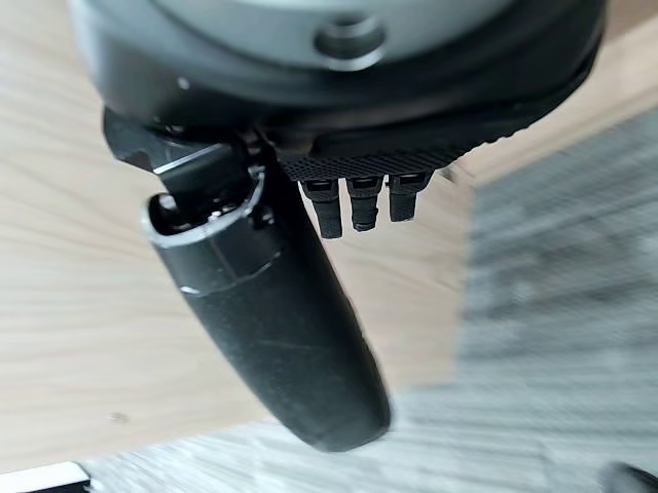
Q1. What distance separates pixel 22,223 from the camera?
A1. 23.0 centimeters.

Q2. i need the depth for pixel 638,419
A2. 45.6 centimeters.

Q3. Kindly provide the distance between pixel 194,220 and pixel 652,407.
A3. 66.8 centimeters.

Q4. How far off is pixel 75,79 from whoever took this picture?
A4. 25.0 centimeters.

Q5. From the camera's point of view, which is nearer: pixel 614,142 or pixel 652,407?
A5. Pixel 652,407.

